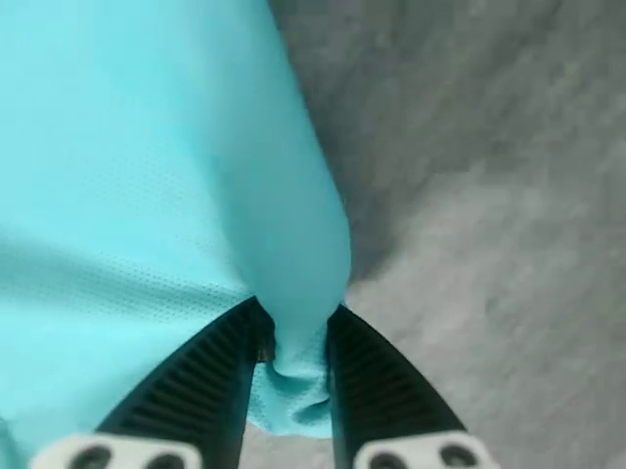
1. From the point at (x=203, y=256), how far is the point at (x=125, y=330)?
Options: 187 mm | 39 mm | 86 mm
39 mm
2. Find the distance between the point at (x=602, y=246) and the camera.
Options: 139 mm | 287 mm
139 mm
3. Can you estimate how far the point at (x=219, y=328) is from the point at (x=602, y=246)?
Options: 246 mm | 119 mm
119 mm
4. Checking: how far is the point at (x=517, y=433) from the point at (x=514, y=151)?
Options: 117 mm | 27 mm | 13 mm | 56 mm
117 mm
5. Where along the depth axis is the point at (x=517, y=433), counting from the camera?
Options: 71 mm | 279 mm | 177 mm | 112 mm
177 mm
